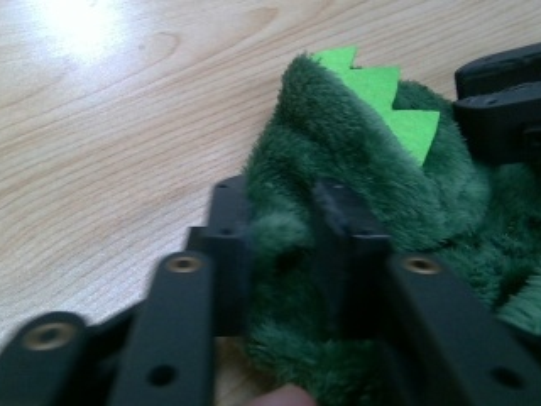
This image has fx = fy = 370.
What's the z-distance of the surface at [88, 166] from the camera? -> It's roughly 4.3 in from the lens.
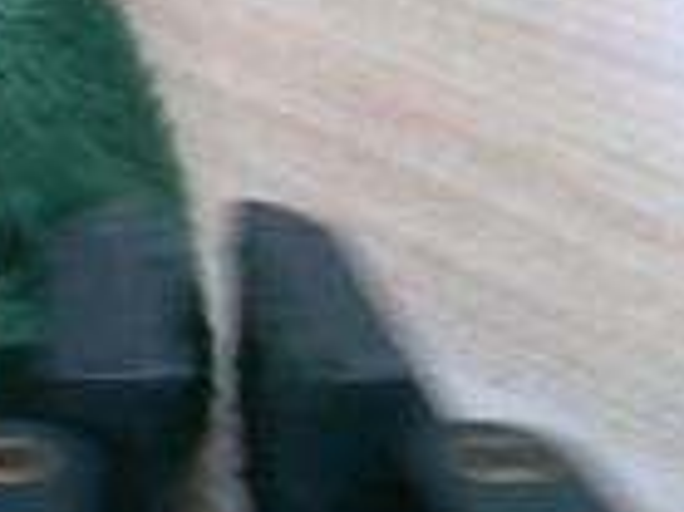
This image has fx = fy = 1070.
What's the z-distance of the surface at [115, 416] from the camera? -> It's roughly 2.9 in from the lens.
